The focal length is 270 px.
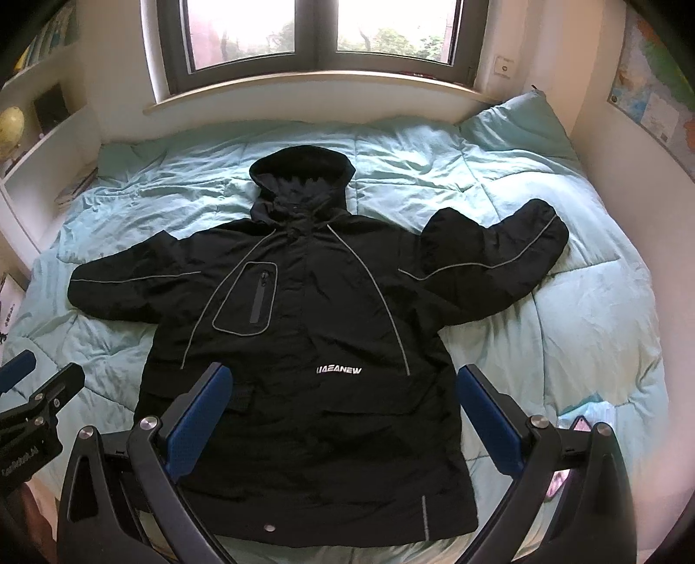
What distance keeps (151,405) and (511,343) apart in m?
0.65

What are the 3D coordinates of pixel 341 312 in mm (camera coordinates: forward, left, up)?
(468, 9, -44)

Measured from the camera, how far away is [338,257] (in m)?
0.54

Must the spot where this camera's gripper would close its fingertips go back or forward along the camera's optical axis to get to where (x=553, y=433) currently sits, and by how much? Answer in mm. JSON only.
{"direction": "back", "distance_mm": 70}

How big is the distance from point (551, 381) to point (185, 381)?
2.118 ft

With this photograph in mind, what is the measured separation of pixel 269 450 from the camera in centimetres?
31.9

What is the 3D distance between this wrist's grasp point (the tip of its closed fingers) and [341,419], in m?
0.27

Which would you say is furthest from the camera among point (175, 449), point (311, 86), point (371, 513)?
point (311, 86)

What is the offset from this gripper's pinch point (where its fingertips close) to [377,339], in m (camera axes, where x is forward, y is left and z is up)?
(0.306, -0.050, -0.051)

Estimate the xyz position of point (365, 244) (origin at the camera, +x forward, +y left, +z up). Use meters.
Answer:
(0.555, -0.039, 0.090)

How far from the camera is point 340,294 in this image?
490mm

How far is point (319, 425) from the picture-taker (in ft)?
1.13

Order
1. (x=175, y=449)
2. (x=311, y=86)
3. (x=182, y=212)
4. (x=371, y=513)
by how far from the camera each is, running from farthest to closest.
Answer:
(x=311, y=86) > (x=182, y=212) > (x=371, y=513) > (x=175, y=449)

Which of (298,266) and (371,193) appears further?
(371,193)

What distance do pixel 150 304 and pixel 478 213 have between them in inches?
30.64

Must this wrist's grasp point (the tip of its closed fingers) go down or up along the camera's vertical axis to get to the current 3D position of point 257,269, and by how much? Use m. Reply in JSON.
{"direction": "up", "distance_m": 0.073}

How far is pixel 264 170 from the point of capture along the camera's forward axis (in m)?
0.63

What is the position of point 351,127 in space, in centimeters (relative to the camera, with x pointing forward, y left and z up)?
(80.0, -1.6, 54.7)

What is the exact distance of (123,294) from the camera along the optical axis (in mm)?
441

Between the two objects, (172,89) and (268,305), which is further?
(172,89)

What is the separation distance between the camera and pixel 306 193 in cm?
62.1

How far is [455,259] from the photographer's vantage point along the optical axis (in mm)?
465

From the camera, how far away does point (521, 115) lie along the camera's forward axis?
0.56m

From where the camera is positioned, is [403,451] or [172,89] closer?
[403,451]

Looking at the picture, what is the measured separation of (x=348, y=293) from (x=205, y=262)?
0.31 meters

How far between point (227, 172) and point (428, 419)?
31.43 inches

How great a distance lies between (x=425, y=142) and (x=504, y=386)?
73.5 cm
